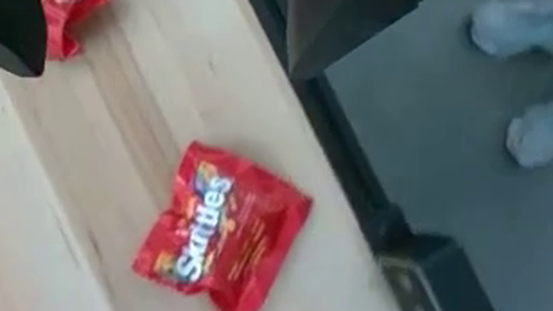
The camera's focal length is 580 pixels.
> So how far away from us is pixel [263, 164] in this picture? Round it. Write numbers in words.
thirty-two centimetres
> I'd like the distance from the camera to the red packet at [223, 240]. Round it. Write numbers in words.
thirty centimetres
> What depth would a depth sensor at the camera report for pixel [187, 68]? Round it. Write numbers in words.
thirty-two centimetres
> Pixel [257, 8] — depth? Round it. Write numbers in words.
thirty-three centimetres
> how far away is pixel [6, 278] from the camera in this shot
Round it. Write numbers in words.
twenty-nine centimetres
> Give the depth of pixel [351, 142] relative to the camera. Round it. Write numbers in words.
thirty-three centimetres
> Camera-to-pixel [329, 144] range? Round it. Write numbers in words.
thirty-three centimetres
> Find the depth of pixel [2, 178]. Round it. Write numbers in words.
twenty-nine centimetres
